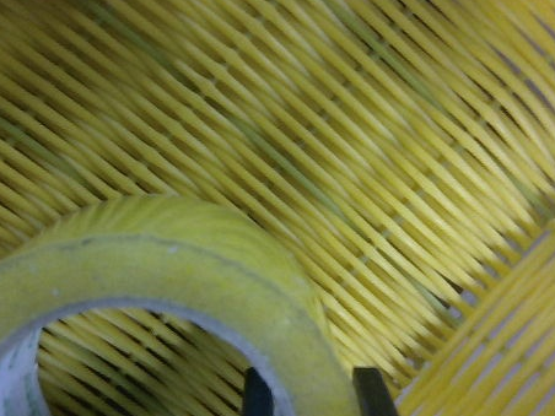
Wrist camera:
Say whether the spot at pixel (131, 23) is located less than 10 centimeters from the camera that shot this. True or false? false
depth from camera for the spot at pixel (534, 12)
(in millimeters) around 174 millimeters
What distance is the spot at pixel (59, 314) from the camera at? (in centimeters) around 12.8 centimeters
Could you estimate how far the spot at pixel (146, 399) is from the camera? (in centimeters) around 19.2 centimeters
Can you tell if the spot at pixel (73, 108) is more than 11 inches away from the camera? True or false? false
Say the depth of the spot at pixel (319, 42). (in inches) around 6.9 inches
